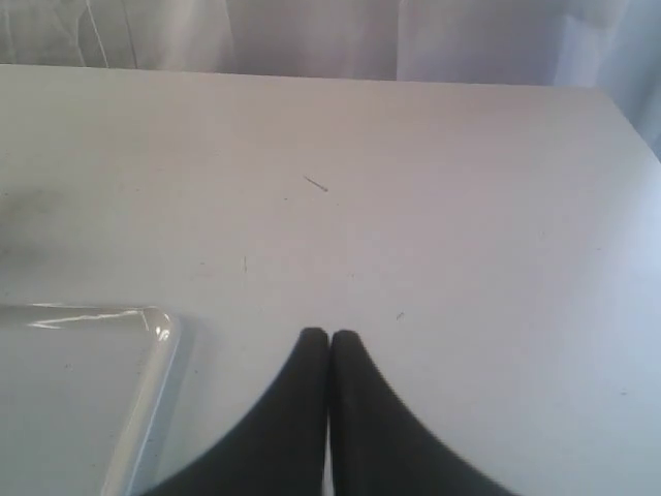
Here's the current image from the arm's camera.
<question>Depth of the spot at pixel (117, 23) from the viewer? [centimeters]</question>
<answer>74.3 cm</answer>
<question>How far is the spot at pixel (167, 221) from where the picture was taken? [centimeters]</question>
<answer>45.7 cm</answer>
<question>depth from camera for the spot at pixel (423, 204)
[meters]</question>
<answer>0.464 m</answer>
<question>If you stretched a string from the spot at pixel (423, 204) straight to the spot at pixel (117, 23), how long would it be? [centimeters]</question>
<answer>55.3 cm</answer>
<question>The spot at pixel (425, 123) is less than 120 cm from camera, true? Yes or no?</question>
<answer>yes</answer>
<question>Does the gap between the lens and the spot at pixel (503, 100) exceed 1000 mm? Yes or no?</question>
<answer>no</answer>
